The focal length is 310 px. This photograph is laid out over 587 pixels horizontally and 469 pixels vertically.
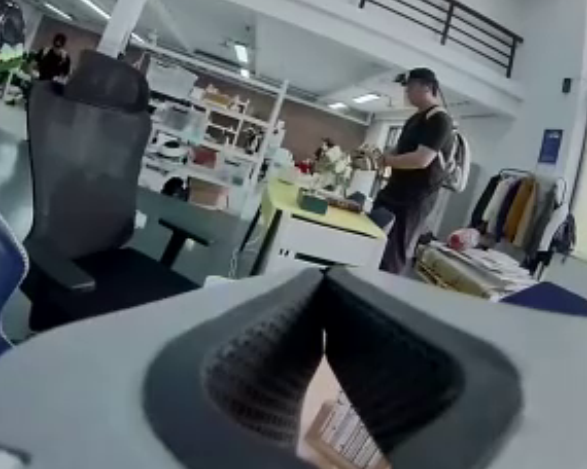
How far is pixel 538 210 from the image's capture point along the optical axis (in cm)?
290.9

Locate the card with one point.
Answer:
[347, 463]

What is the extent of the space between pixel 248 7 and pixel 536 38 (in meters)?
4.178

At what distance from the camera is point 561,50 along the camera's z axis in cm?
269.8

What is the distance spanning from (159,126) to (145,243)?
4.729 ft

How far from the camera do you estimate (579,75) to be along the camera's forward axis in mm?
2501

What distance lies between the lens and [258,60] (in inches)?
215.02

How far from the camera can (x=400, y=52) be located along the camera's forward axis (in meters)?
3.119

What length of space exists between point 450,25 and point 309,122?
4560mm

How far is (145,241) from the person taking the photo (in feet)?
8.566

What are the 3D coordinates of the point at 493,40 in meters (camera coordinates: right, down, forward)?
(3.007, -2.683, 3.369)

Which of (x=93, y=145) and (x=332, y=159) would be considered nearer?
(x=93, y=145)

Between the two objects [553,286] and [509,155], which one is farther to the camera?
[509,155]

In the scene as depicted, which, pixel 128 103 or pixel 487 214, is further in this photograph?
pixel 487 214

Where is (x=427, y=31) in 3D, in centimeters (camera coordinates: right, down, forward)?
(183.4, -264.5, 329.6)

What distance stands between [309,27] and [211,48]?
402.8cm

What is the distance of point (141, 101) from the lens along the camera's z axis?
1.053 m

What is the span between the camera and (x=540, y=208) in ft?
9.473
